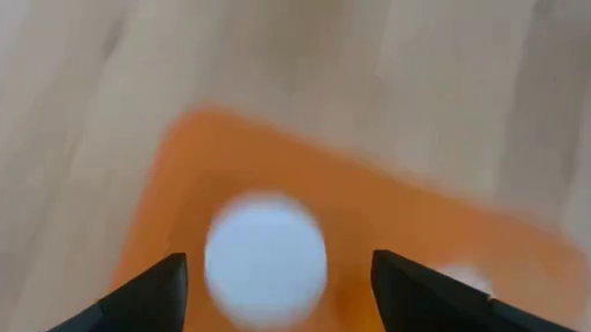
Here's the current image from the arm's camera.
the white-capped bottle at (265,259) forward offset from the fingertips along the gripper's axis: 16 millimeters
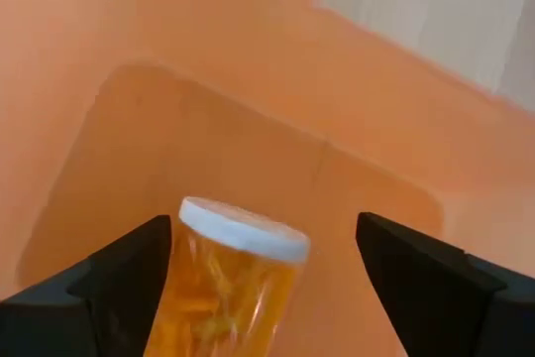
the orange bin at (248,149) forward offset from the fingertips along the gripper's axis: 35 millimeters
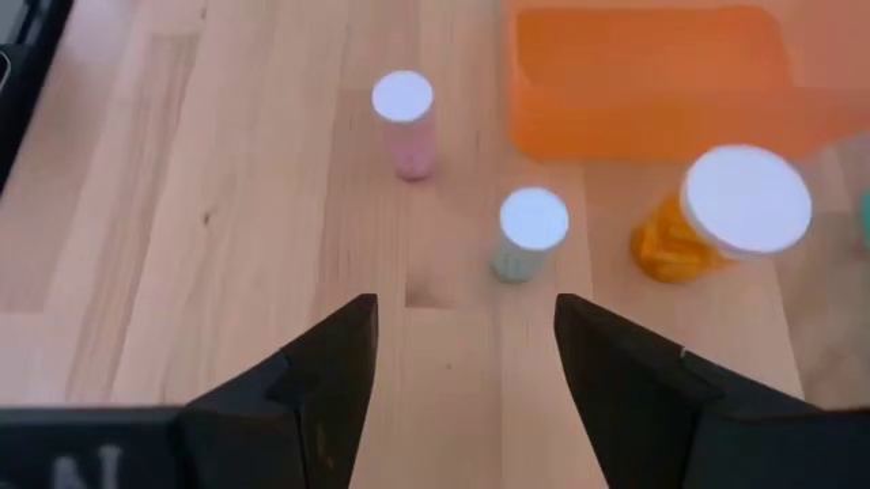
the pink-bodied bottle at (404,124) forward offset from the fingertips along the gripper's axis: 97 millimeters
